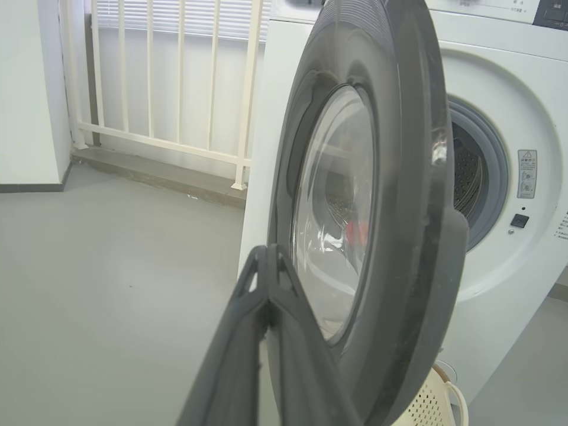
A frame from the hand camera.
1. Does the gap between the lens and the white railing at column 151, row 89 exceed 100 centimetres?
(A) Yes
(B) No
(A) Yes
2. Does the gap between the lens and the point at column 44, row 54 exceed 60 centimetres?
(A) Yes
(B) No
(A) Yes
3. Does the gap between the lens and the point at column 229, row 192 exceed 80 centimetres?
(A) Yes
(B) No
(A) Yes
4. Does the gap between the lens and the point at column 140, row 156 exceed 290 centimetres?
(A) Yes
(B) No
(B) No
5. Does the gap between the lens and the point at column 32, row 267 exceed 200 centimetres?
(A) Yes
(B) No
(B) No
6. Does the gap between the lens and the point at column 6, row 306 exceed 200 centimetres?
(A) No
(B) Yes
(A) No
